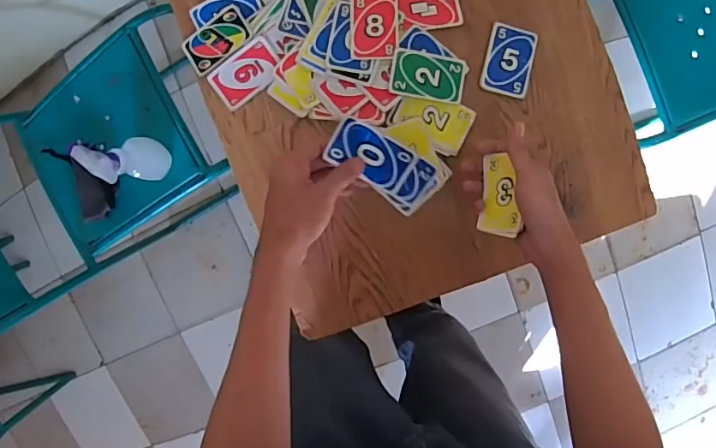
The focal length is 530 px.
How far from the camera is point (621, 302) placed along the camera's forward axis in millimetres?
1305

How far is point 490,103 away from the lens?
23.70 inches

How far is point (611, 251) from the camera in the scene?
129.7 cm

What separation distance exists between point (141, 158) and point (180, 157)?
0.073 m

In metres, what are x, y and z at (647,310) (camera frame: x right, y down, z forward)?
(0.807, 0.227, 1.295)

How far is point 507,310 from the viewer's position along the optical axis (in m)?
1.419

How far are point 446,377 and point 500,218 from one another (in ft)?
1.052

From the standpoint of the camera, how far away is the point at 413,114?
0.609 meters

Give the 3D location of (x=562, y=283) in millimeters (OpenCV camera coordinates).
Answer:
(188, 53, 456)

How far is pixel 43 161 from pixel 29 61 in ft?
1.553

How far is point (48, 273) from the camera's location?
139.1 centimetres

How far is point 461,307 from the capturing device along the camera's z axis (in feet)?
4.838

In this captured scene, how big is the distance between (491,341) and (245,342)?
3.532 ft

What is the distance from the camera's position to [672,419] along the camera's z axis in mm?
1348

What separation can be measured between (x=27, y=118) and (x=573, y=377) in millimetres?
1031

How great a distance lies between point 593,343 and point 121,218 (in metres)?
0.821

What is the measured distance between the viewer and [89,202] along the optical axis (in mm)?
874

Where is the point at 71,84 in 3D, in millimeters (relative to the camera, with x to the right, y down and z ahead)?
(-542, -275, 867)
